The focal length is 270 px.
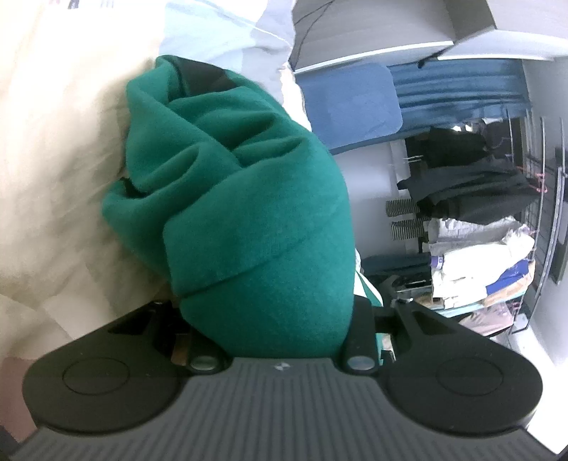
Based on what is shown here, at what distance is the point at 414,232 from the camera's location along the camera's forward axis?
1.81m

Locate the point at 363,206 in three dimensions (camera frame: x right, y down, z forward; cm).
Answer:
(73.1, -18.0, 234.8)

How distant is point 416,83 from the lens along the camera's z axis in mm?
1675

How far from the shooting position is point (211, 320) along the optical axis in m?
0.07

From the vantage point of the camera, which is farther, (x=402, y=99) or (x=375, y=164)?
(x=375, y=164)

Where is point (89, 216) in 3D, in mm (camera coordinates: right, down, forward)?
(-128, -6, 142)

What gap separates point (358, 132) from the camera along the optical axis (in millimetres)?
1235

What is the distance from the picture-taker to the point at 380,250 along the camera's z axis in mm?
2497

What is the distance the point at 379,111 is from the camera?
116.7 cm

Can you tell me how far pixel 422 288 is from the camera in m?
1.64

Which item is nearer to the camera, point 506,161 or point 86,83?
point 86,83

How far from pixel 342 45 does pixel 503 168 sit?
42.90 inches

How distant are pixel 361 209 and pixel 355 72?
1.45 metres

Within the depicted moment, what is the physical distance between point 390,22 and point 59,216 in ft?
4.62

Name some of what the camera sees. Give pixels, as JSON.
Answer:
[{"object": "bunched green sweatshirt", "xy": [248, 212]}, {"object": "cream bedding", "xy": [53, 159]}]

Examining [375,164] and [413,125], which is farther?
[375,164]

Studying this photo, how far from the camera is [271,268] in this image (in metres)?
0.07

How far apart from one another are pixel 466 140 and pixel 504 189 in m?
0.55
